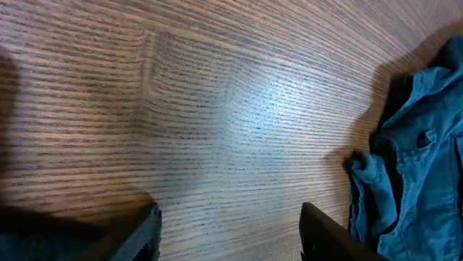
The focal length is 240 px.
Question: how much further does the gripper need to advance to be level with the dark blue garment at pixel (x=406, y=204)
(Unit: metres) Answer in JSON.
Answer: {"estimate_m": 0.08}

Question: Is the dark blue garment at pixel (x=406, y=204) to the gripper's left or to its right? Answer in JSON.
Answer: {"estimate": "right"}

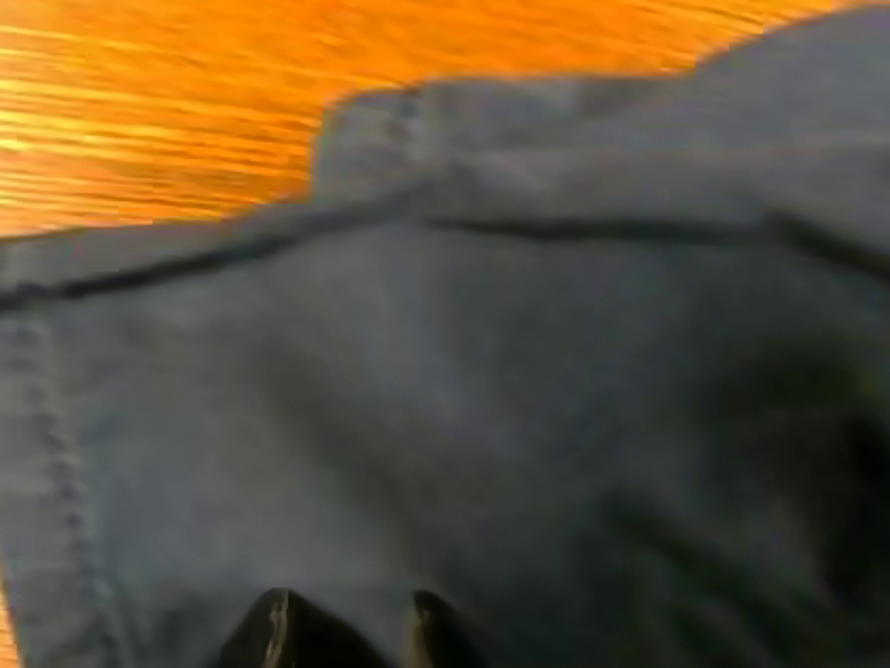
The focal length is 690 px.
Question: how much further does the gripper need to advance to be level with the dark blue garment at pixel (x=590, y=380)
(Unit: metres) Answer in JSON.
Answer: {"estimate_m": 0.04}

Question: Is the dark blue garment to the gripper's left or to its right? Answer in JSON.
Answer: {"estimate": "right"}

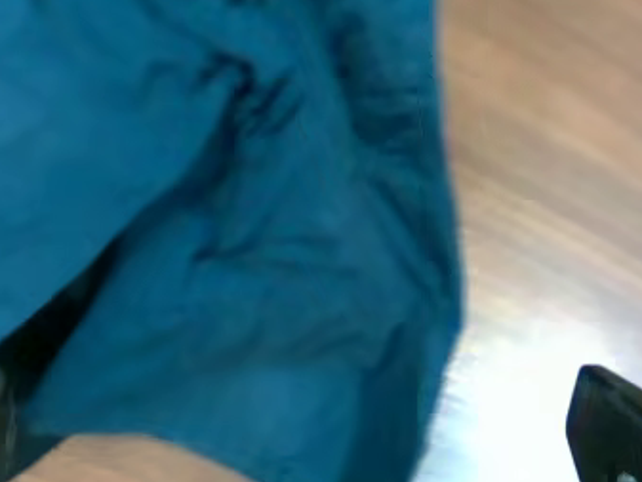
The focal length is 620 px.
Question: how much further does the gripper need to advance to be level with the dark blue garment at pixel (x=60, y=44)
(Unit: metres) Answer in JSON.
Answer: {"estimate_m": 0.17}

Question: Is the dark blue garment to the gripper's left or to its right? Answer in JSON.
Answer: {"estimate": "left"}

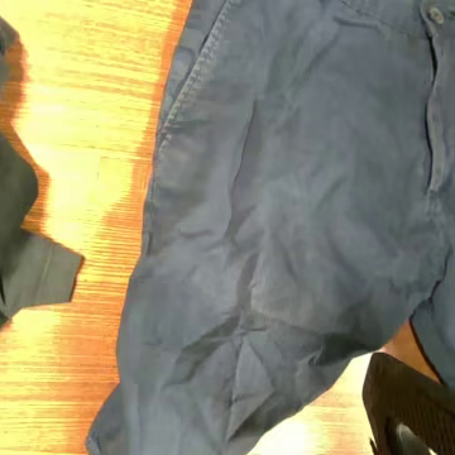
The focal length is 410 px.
Question: how much further does the gripper need to advance to be level with the dark blue garment at pixel (x=359, y=201)
(Unit: metres) Answer in JSON.
Answer: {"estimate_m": 0.25}

Question: Is the dark blue garment at pixel (x=359, y=201) to the gripper's left or to its right? Answer in JSON.
Answer: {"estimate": "right"}

